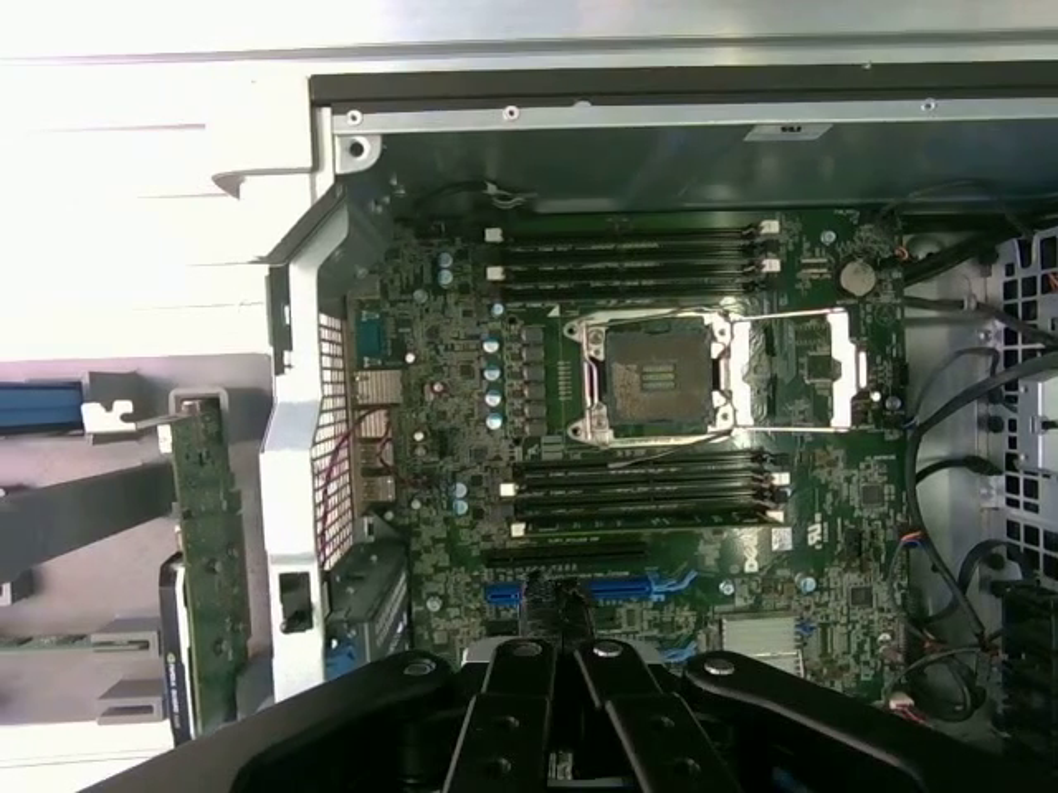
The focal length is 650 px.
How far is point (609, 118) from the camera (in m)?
0.207
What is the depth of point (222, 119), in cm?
20.3
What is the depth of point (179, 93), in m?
0.364
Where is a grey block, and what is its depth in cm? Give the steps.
Pixel: (129, 701)
Endpoints: (129, 679), (129, 722)
Span in the image = 722 − 679 = 43 px
Actual span ≈ 2.3 cm
Distance from the camera = focal length × actual span / span in the image = 650 × 2.3 / 43 = 34.8 cm
